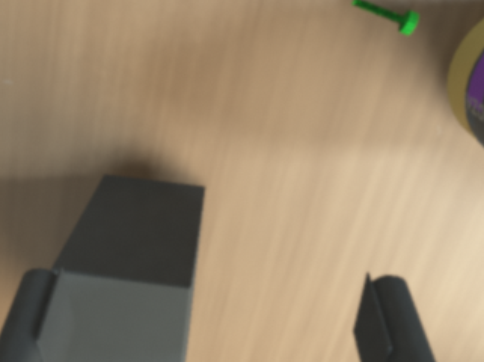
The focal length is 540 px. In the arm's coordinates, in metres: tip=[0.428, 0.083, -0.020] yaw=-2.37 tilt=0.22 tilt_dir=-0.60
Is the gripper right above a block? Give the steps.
Block: at (127, 326)
Spot straight below the gripper: (223, 168)
Error right in the image ≈ -0.023 m
Error up in the image ≈ -0.021 m
Image right, in the arm's axes = (cos(yaw), sin(yaw)) = (cos(-2.37), sin(-2.37)) = (-0.717, -0.697)
Image up, in the arm's axes = (-sin(yaw), cos(yaw)) = (0.697, -0.717)
Move = error right × image right + error up × image up = -0.023 × (-0.717, -0.697) + (-0.021) × (0.697, -0.717) = (0.002, 0.031) m
Goal = tip + move = (0.428, 0.083) + (0.002, 0.031) = (0.430, 0.114) m
Length of the move = √(0.002² + 0.031²) = 0.031 m
Lined up (within 0.02 m)? 0.031 ≥ 0.02, so no
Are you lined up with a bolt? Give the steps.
Bolt: at (391, 15)
Spot straight below the gripper: (223, 168)
Error right in the image ≈ 0.052 m
Error up in the image ≈ 0.056 m
Image right, in the arm's axes = (cos(yaw), sin(yaw)) = (cos(-2.37), sin(-2.37)) = (-0.717, -0.697)
Image up, in the arm's axes = (-sin(yaw), cos(yaw)) = (0.697, -0.717)
Move = error right × image right + error up × image up = 0.052 × (-0.717, -0.697) + 0.056 × (0.697, -0.717) = (0.002, -0.076) m
Goal = tip + move = (0.428, 0.083) + (0.002, -0.076) = (0.430, 0.007) m
Length of the move = √(0.002² + (-0.076)²) = 0.076 m
Lined up (within 0.02 m)? 0.076 ≥ 0.02, so no
